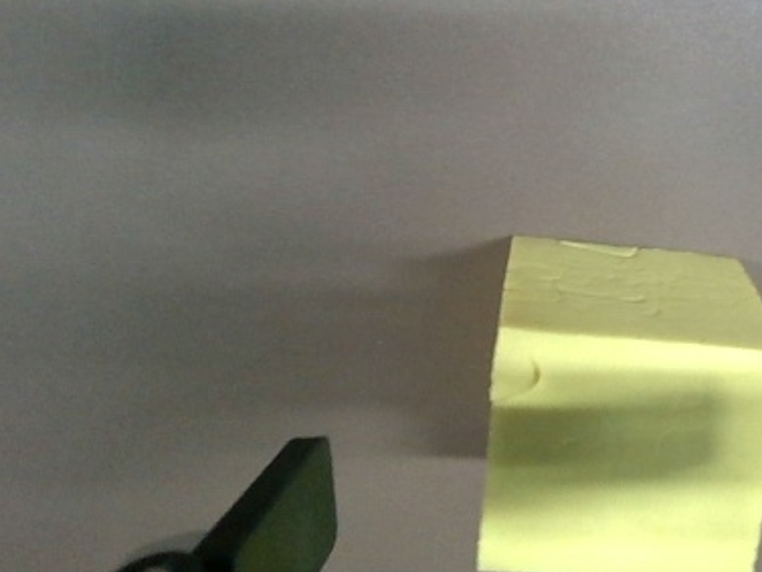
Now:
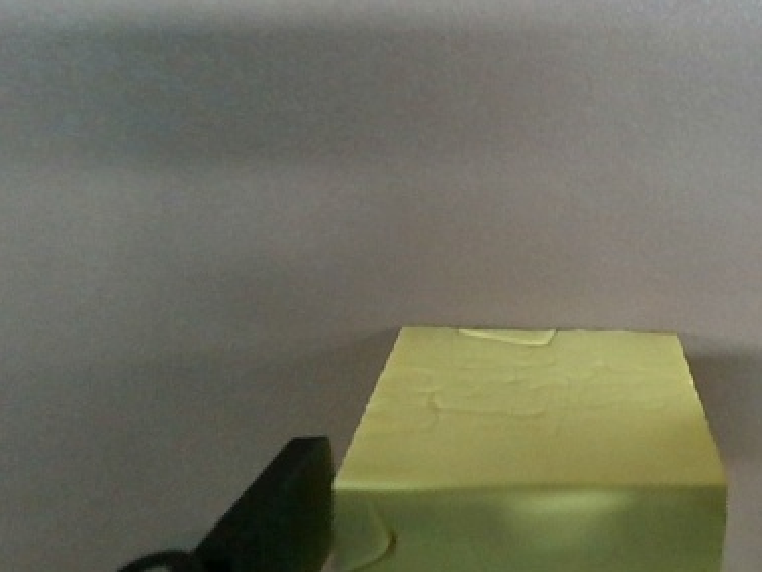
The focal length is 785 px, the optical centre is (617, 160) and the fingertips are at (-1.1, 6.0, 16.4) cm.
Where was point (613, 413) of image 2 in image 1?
[696, 305]
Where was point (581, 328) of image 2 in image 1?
[658, 248]
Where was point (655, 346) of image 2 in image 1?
[721, 264]
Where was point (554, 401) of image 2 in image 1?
[650, 293]
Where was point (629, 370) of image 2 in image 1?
[704, 278]
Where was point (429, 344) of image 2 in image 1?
[539, 249]
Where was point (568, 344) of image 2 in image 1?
[651, 257]
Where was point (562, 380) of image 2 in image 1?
[653, 281]
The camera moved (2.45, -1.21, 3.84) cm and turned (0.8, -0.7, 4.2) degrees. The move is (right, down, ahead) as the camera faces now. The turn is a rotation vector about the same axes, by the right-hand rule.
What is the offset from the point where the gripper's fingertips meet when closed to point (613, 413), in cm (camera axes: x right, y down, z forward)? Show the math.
In image 1: (696, 305)
Lens distortion: small
With the camera's turn undone = (696, 305) rotated by (-0.8, 0.7, -4.2) degrees = (717, 310)
Parallax in x = 717 - 613 = 104 px
Pixels from centre = 717 - 617 = 100 px
Depth = (focal length × move right - pixels from centre × move ahead) / parallax = (785 × 2.45 - 100 × 3.84) / 104 = (1923.25 - 384) / 104 = 1539.25 / 104 = 14.8 cm
Right of the camera = (x - centre x) × depth / focal length = (613 - 617) × 14.8 / 785 = -0.1 cm
Down from the camera = (y - centre y) × depth / focal length = (413 - 160) × 14.8 / 785 = 4.8 cm
Offset = (right, down, depth) - fingertips = (-0.1, 4.8, 14.8) - (-1.1, 6.0, 16.4) = (1.0, -1.2, -1.6) cm
If I closed now, would that point be between the fingertips? maybe
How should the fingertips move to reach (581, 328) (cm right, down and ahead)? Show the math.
In image 1: (658, 248)
Lens distortion: small
With the camera's turn undone = (658, 248) rotated by (-0.8, 0.7, -4.2) degrees = (674, 256)
Parallax in x = 674 - 581 = 93 px
Pixels from centre = 674 - 617 = 57 px
Depth = (focal length × move right - pixels from centre × move ahead) / parallax = (785 × 2.45 - 57 × 3.84) / 93 = (1923.25 - 218.88) / 93 = 1704.37 / 93 = 18.3 cm
Right of the camera = (x - centre x) × depth / focal length = (581 - 617) × 18.3 / 785 = -0.8 cm
Down from the camera = (y - centre y) × depth / focal length = (328 - 160) × 18.3 / 785 = 3.9 cm
Offset = (right, down, depth) - fingertips = (-0.8, 3.9, 18.3) - (-1.1, 6.0, 16.4) = (0.3, -2.1, 1.9) cm
If I closed now, would that point be between the fingertips? no
